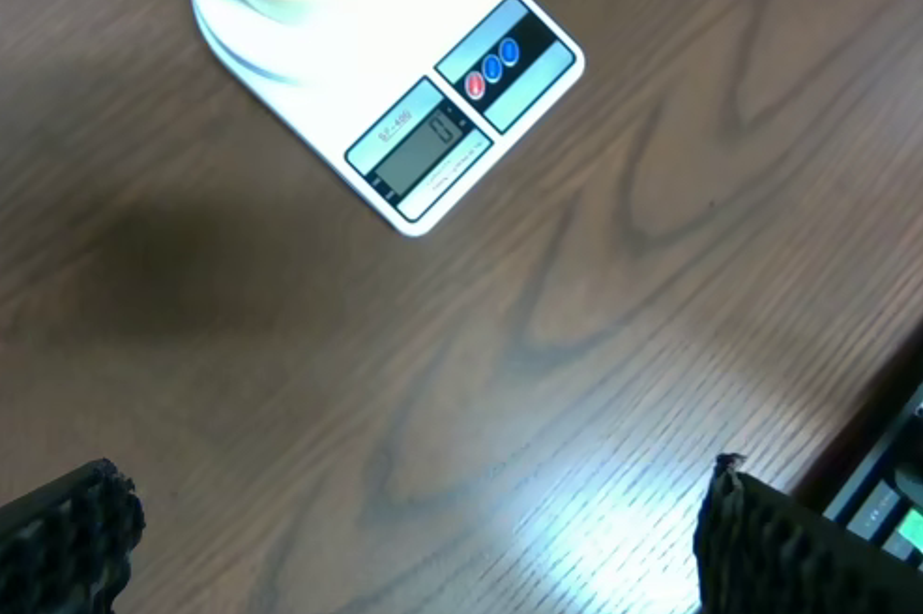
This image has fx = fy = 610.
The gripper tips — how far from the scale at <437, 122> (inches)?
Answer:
10.9 in
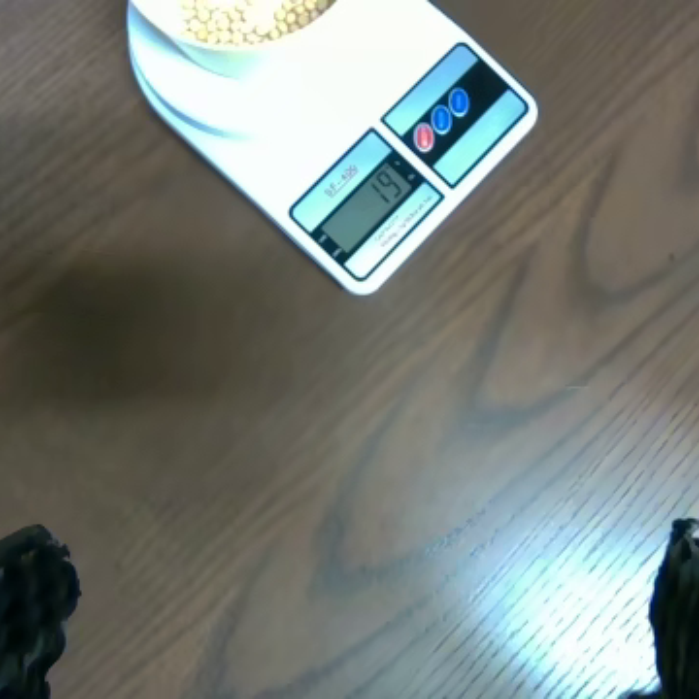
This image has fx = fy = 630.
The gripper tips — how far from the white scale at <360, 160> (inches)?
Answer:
11.1 in
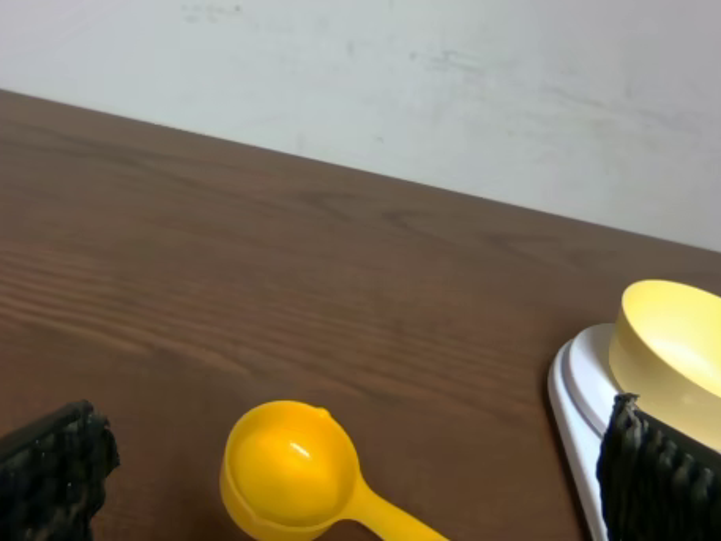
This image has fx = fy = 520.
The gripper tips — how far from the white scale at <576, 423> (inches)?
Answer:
10.2 in
